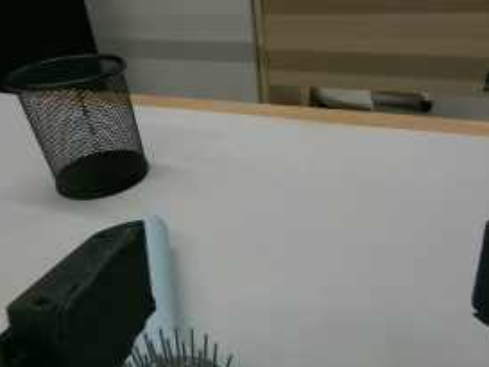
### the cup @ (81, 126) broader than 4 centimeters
Yep

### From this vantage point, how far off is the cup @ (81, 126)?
About 11.7 inches.

